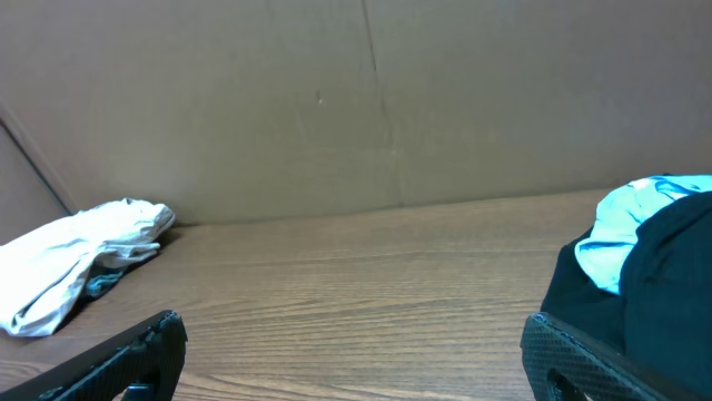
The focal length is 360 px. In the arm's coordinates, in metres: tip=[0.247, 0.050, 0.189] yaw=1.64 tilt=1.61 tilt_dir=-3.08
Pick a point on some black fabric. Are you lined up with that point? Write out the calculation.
Black fabric: pixel (665, 273)
Where the gripper would land if it went straight down: below the image
Offset right in the image ≈ 0.255 m
Offset up in the image ≈ 0.206 m
Image right, in the arm's axes = (cos(yaw), sin(yaw)) = (cos(1.64), sin(1.64)) = (-0.069, 0.998)
Image up, in the arm's axes = (-sin(yaw), cos(yaw)) = (-0.998, -0.069)
Move = offset right × image right + offset up × image up = 0.255 × (-0.069, 0.998) + 0.206 × (-0.998, -0.069) = (-0.223, 0.240) m
New position = tip + move = (0.247, 0.050) + (-0.223, 0.240) = (0.024, 0.290) m
Length of the move = √((-0.223)² + 0.240²) = 0.328 m
Lined up (within 0.02 m)? 0.328 ≥ 0.02, so no
